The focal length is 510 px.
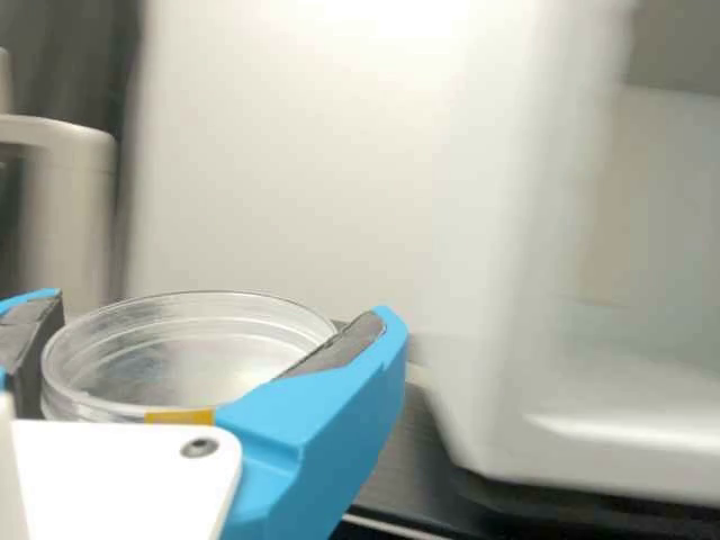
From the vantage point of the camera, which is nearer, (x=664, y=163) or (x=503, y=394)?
(x=503, y=394)

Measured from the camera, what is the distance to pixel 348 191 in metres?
1.036

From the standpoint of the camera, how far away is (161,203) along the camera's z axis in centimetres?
113.5

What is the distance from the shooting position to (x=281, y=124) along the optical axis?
1.057 metres

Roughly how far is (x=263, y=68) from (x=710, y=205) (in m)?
0.851

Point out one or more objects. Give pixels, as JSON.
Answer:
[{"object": "petri dish", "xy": [192, 350]}]

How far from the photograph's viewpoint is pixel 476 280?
0.334 meters

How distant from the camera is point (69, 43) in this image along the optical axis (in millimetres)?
1055

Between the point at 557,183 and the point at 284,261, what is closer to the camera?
the point at 557,183

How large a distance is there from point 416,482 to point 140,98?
3.550 feet

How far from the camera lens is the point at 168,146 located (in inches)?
44.09

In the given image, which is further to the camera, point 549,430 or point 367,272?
point 367,272

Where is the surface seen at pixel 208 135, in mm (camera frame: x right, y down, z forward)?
(-325, -288, 1096)

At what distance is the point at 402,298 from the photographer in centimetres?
102.8

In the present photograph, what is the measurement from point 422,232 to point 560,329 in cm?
49.4

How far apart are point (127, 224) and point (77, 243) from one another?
0.822 meters

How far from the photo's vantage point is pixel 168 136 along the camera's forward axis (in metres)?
1.118

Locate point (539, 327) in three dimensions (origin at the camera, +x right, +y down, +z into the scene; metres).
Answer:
(0.097, 0.032, 0.276)
